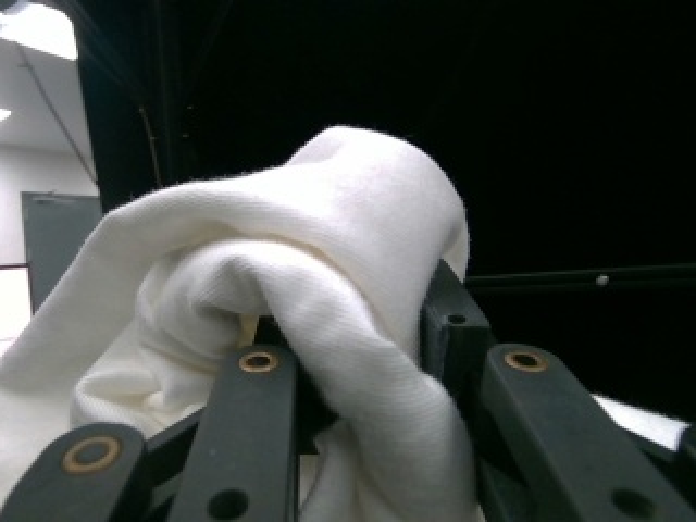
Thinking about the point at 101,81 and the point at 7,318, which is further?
the point at 7,318

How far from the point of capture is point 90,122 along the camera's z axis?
1.219 meters

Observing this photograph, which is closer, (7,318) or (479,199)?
(479,199)

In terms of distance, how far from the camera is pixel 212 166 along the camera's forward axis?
1.374 meters

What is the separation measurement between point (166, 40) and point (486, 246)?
3.529ft

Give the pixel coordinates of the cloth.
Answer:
[288, 283]

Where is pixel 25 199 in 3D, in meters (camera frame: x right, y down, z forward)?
(-3.048, -0.586, 4.194)

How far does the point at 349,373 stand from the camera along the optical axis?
2.92 inches

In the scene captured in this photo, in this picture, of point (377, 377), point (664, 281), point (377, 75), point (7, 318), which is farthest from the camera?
point (7, 318)

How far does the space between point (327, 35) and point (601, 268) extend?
2.616 ft

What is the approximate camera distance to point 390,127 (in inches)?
43.18

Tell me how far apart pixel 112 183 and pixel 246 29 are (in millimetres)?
557

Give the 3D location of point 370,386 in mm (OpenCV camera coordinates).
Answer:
(3, 20, 75)

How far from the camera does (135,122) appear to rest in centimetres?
131.4

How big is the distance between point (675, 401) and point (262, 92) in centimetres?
114.9

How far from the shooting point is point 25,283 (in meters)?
1.591

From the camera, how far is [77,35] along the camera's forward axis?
3.900ft

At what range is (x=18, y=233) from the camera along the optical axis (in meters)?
4.088
